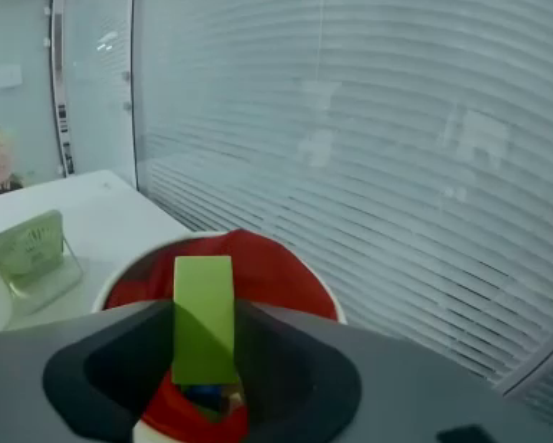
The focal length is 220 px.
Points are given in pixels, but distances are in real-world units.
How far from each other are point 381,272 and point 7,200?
1.040 meters

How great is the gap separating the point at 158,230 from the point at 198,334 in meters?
0.441

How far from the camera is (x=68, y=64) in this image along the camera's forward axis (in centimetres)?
67.6

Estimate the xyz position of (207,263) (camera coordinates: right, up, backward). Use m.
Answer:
(-0.036, -0.024, -0.113)

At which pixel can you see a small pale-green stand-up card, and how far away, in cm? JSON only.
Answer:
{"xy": [33, 245], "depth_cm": 20.0}

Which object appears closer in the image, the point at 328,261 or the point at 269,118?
the point at 269,118

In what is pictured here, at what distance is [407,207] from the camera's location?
304mm

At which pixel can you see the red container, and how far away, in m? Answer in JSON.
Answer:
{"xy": [298, 268], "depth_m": 0.183}

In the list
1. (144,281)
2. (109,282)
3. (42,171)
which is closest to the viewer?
(109,282)

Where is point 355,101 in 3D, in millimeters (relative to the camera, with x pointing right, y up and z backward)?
(117, 159, -282)

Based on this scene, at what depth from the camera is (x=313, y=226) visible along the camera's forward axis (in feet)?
1.288

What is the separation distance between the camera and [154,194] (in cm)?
62.5

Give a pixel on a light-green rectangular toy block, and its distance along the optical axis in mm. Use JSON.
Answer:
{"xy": [204, 299], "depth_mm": 108}

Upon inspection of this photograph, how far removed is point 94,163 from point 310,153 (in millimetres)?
1087

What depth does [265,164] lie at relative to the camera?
391mm

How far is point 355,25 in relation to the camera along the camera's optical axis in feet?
0.762

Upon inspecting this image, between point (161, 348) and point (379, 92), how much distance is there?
0.345 metres

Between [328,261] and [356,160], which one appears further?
[328,261]

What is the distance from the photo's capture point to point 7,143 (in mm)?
930

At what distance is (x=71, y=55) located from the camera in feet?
2.060
